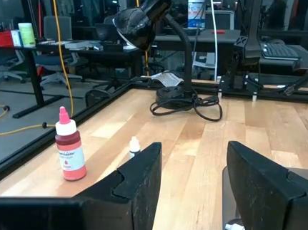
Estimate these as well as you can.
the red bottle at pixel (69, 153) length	118 mm
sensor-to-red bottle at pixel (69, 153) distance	347 mm
